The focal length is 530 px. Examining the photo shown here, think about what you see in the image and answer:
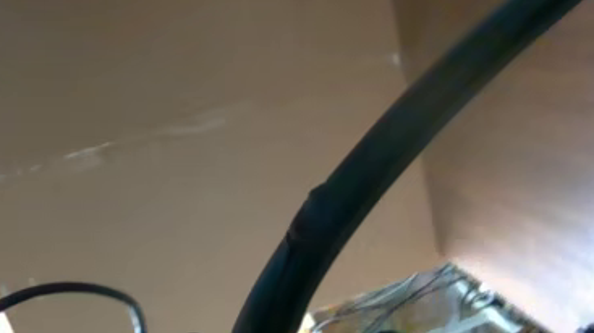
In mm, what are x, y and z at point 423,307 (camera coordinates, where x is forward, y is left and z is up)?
(1968, -446, -513)

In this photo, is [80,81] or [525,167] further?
[80,81]

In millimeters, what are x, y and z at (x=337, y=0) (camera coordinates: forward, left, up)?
(850, -60, 261)

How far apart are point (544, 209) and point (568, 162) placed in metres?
0.087

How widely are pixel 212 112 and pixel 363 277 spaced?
387 mm

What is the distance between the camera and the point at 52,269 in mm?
825

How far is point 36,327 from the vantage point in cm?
83.8

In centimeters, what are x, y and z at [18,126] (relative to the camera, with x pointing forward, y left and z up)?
(76.3, 43.2, 6.2)

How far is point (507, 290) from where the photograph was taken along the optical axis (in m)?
0.822

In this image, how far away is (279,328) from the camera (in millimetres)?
80

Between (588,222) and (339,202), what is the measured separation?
62.7 centimetres

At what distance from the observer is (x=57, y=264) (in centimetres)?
82.5

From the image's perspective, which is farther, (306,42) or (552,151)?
(306,42)

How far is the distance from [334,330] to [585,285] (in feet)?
4.247

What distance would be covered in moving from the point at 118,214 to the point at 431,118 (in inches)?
32.25

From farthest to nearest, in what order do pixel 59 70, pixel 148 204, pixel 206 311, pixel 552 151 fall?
1. pixel 206 311
2. pixel 148 204
3. pixel 59 70
4. pixel 552 151

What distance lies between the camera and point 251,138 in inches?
33.81

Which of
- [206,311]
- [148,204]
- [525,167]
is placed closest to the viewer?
[525,167]

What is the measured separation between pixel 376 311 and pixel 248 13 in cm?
137.5

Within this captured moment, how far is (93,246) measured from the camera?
833 mm

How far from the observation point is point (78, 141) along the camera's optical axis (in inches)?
31.14

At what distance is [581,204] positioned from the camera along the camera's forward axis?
2.034 ft

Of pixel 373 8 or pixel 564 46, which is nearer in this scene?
pixel 564 46
